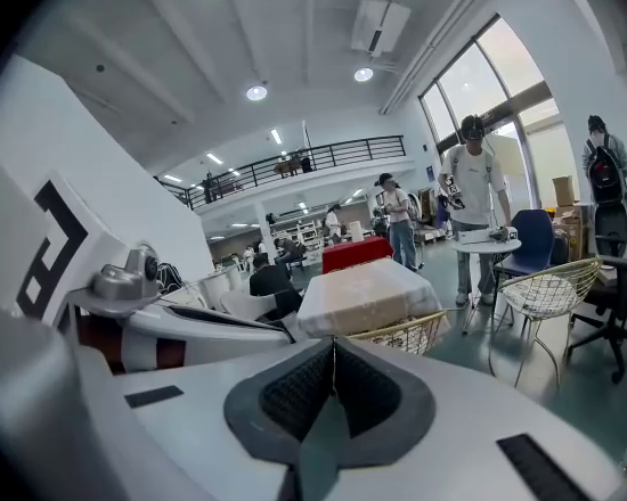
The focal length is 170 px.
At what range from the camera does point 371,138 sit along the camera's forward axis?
4.785 metres

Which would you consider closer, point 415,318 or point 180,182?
point 415,318

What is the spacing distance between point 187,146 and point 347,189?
5.361m

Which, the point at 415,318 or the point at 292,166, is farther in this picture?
the point at 292,166

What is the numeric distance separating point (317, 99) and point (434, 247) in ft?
17.374

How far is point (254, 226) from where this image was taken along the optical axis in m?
5.743

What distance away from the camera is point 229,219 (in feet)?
18.049

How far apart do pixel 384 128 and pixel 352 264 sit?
18.265 feet

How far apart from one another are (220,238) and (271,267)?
15.673 ft

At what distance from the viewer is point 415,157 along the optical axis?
14.767 feet

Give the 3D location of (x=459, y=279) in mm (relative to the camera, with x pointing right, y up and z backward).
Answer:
(1476, -295, -1360)

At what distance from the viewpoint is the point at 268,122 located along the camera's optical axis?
4.506 meters

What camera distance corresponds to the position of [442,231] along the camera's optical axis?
3.823m

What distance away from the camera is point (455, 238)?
1.187 m

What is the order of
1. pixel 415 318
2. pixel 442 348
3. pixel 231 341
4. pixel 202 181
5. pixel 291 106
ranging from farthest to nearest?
pixel 202 181 > pixel 291 106 > pixel 442 348 > pixel 415 318 > pixel 231 341

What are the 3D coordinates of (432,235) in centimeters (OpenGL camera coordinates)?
(306.6, 41.5, -380.0)

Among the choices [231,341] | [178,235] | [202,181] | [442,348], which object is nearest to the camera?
[231,341]

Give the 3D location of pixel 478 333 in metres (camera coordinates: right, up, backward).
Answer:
(1.255, -0.647, -0.890)

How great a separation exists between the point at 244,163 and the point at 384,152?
4676mm

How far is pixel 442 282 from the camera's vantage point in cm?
189.0

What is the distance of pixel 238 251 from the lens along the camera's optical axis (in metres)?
5.612

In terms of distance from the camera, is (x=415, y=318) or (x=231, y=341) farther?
(x=415, y=318)

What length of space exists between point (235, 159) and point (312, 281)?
5771 mm
